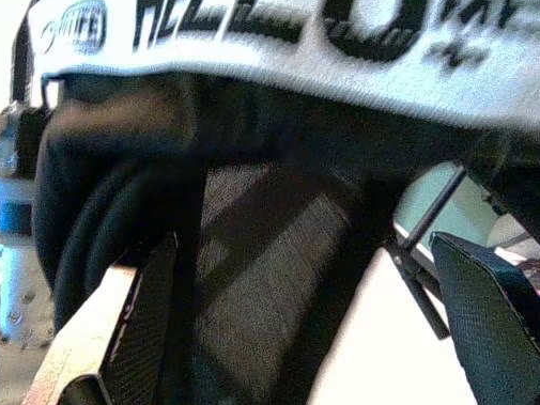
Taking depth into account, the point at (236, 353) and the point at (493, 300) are 7 centimeters apart.
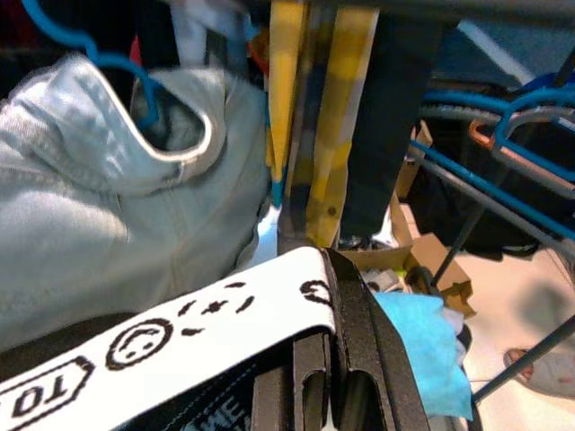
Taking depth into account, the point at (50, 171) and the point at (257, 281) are 21 centimeters apart.
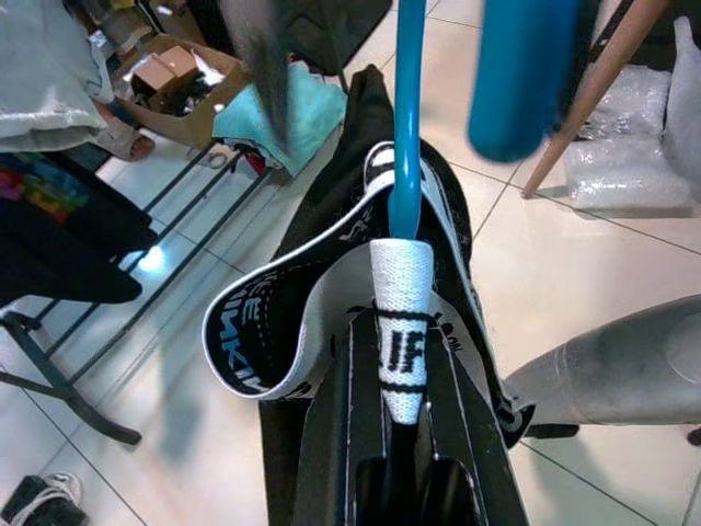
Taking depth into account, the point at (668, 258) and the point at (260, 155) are 97 centimeters apart.
